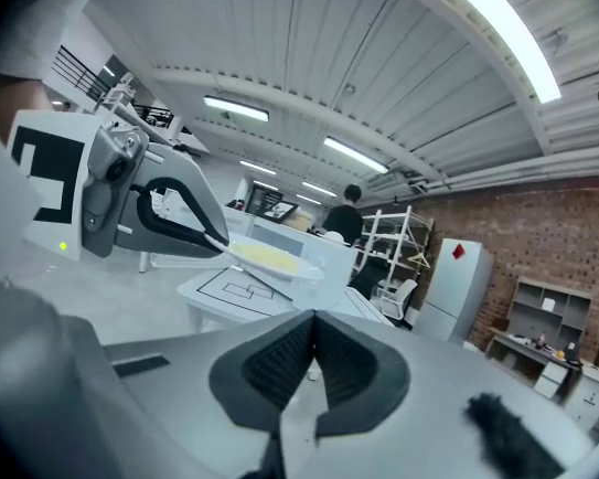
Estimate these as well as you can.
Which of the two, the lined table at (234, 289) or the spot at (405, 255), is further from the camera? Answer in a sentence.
For the lined table at (234, 289) versus the spot at (405, 255), the deeper object is the spot at (405, 255).

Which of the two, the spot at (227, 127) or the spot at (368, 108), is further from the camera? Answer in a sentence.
For the spot at (227, 127) versus the spot at (368, 108), the deeper object is the spot at (227, 127).

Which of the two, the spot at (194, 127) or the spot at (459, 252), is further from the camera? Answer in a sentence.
For the spot at (194, 127) versus the spot at (459, 252), the deeper object is the spot at (194, 127).

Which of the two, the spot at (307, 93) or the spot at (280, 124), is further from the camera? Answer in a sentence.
For the spot at (307, 93) versus the spot at (280, 124), the deeper object is the spot at (280, 124).

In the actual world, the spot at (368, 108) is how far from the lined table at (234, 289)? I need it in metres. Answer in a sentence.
The distance of the spot at (368, 108) from the lined table at (234, 289) is about 2.46 m.

